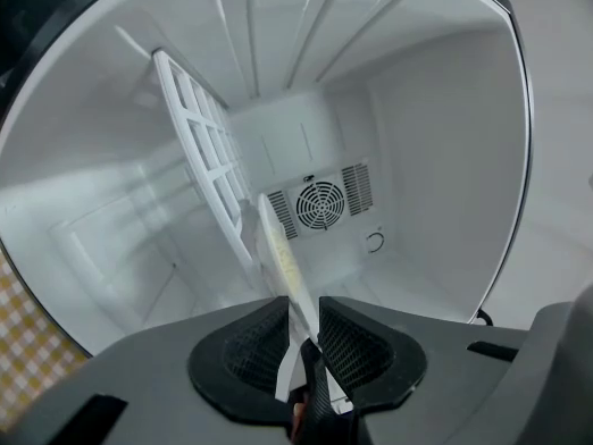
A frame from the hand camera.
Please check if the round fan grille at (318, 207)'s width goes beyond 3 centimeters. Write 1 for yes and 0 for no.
1
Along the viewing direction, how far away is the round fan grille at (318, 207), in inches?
10.7
